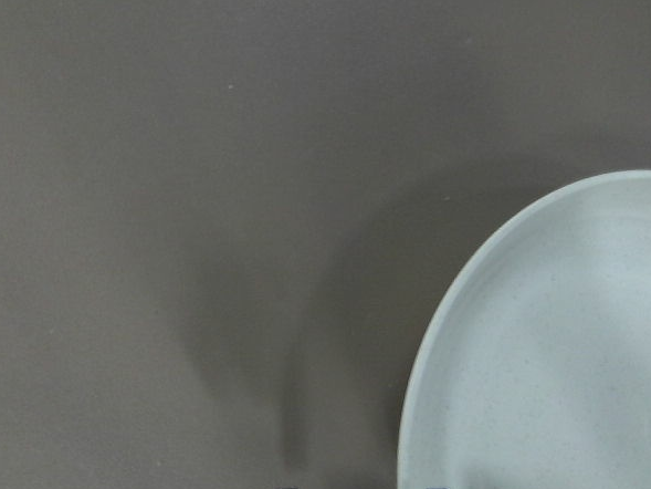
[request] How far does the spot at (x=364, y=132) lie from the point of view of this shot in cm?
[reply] 18.4 centimetres
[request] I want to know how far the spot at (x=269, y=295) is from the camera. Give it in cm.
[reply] 17.2 centimetres
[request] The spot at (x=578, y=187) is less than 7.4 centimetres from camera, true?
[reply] Nope
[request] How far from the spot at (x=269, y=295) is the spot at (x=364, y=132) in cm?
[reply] 6.7 centimetres
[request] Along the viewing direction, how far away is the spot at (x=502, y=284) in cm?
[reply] 18.1 centimetres
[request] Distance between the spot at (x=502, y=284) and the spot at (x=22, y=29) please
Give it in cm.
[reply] 17.9 centimetres
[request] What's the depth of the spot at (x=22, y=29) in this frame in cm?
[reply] 16.1 centimetres
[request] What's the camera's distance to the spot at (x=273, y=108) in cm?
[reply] 17.7 centimetres
